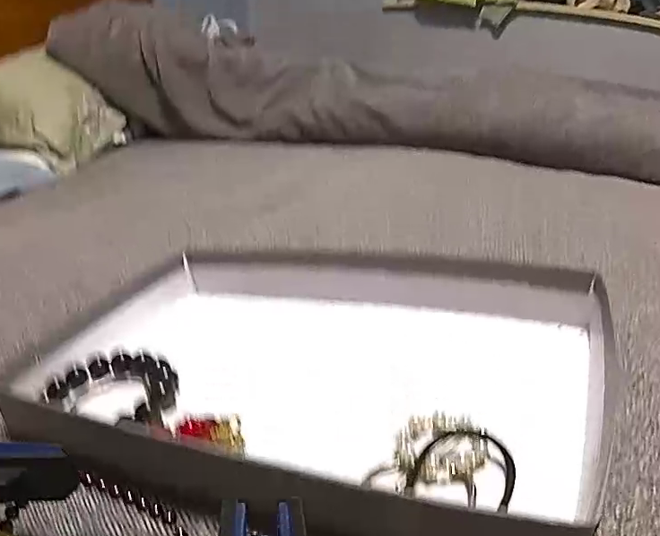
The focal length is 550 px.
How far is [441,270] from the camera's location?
1.081 feet

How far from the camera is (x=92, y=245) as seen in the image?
1.821 feet

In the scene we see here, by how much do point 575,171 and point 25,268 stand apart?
714 mm

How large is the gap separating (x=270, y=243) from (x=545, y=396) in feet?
1.029

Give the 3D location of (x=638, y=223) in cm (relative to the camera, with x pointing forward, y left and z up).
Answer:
(51.8, -32.3, 6.2)

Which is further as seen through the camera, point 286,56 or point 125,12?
point 125,12

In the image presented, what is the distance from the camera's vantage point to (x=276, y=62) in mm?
1033

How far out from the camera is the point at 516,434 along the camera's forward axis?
223mm

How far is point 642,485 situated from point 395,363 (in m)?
0.141

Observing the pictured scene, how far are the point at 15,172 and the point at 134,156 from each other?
23.5 cm

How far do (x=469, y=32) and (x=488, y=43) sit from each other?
3.37 inches

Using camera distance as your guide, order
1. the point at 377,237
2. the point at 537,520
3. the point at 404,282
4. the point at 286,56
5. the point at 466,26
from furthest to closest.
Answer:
the point at 466,26 → the point at 286,56 → the point at 377,237 → the point at 404,282 → the point at 537,520

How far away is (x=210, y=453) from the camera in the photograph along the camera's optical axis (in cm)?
18.1

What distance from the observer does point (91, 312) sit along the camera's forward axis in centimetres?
33.0

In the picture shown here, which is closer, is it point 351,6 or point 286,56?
point 286,56

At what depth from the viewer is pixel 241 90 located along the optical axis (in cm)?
102.8

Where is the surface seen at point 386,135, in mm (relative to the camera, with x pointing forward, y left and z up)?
(876, -94, 215)

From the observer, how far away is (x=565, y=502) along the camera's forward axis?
7.13 inches

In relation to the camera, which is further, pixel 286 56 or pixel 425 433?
pixel 286 56

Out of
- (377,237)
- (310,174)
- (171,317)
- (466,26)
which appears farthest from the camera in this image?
(466,26)

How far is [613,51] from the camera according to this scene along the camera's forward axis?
186.1 centimetres

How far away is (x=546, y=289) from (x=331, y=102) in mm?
705

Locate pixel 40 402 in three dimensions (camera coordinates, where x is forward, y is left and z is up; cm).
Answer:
(22.4, 13.3, -5.8)
